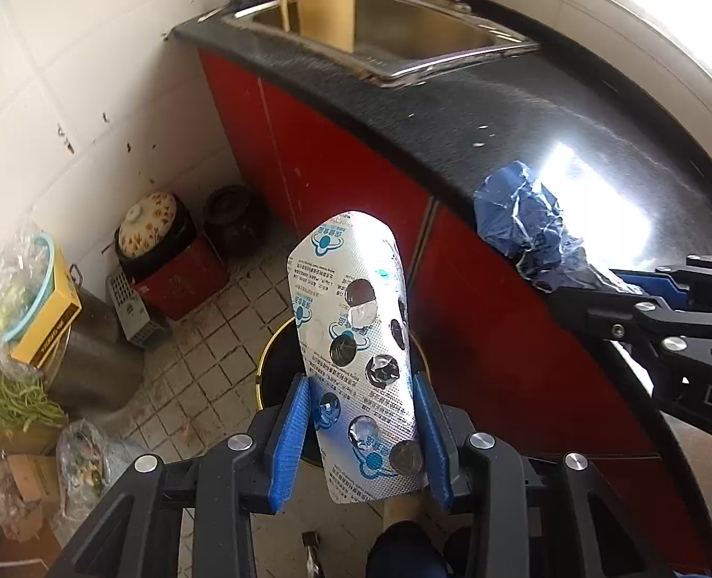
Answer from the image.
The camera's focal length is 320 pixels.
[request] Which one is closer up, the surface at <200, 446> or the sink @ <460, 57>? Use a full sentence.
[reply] Comparing the surface at <200, 446> with the sink @ <460, 57>, the nearer to the camera is the sink @ <460, 57>.
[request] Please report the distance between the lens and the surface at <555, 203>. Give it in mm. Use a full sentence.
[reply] The surface at <555, 203> has a depth from the camera of 111 millimeters.
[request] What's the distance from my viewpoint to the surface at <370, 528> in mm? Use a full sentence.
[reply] Seen from the camera, the surface at <370, 528> lies at a depth of 703 millimeters.
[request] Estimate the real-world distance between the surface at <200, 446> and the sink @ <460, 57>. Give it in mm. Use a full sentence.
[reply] Measured in 3D, the distance from the surface at <200, 446> to the sink @ <460, 57> is 1087 millimeters.
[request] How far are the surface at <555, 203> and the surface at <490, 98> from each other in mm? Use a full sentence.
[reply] The straight-line distance between the surface at <555, 203> and the surface at <490, 98> is 249 millimeters.
